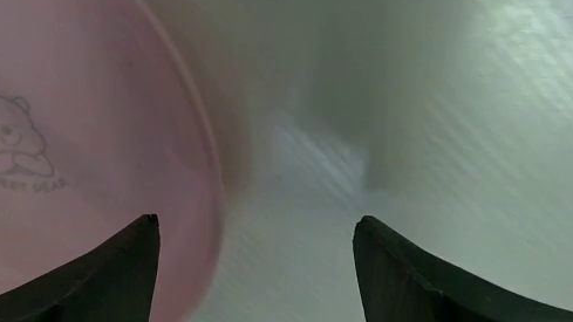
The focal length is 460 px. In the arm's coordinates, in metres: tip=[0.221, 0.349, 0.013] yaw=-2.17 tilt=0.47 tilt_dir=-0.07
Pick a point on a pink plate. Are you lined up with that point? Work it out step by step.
Pink plate: pixel (43, 123)
Spot straight below the gripper: (271, 192)
Error right in the image ≈ -0.090 m
Error up in the image ≈ 0.020 m
Image right, in the arm's axes = (cos(yaw), sin(yaw)) = (cos(-2.17), sin(-2.17)) = (-0.564, -0.826)
Image up, in the arm's axes = (-sin(yaw), cos(yaw)) = (0.826, -0.564)
Move = error right × image right + error up × image up = -0.090 × (-0.564, -0.826) + 0.020 × (0.826, -0.564) = (0.067, 0.063) m
Goal = tip + move = (0.221, 0.349) + (0.067, 0.063) = (0.288, 0.412) m
Length of the move = √(0.067² + 0.063²) = 0.092 m
Lined up (within 0.02 m)? 0.092 ≥ 0.02, so no
